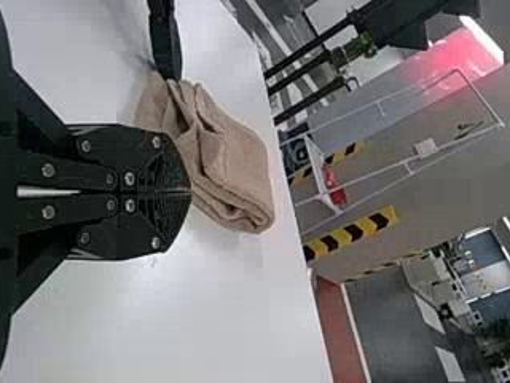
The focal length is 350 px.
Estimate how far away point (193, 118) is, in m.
0.428
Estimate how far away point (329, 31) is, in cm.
214.0
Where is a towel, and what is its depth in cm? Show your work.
Location: (238, 184)
Edge pixels: (141, 95), (273, 211)
Apparent size = sqrt((273 - 141)^2 + (211 - 95)^2) = 176 px
Actual size: about 22.1 cm
Depth = focal length * actual size / apparent size = 350 * 22.1 / 176 = 43.9 cm
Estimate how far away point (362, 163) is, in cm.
254.6
